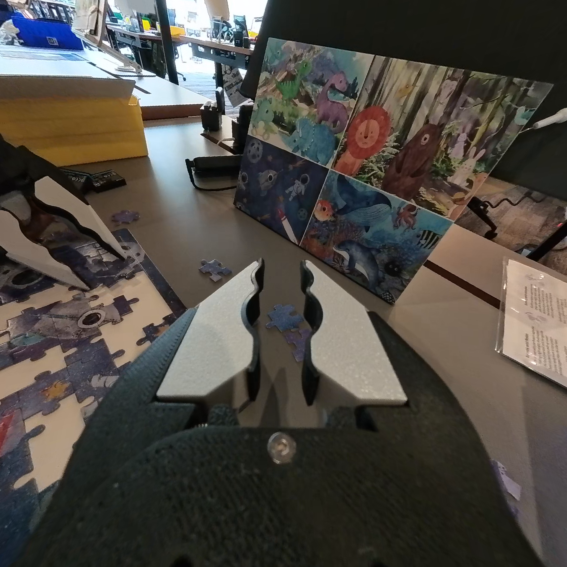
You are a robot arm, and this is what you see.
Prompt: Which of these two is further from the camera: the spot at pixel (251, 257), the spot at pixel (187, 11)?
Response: spot at pixel (187, 11)

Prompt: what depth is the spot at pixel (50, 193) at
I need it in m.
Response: 0.234

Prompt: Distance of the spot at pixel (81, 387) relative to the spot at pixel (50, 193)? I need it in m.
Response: 0.189

